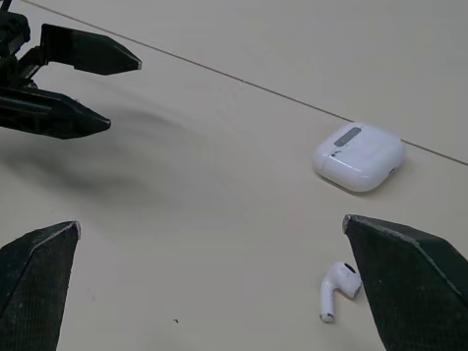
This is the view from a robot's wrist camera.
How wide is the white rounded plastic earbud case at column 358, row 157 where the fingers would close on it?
4.3 centimetres
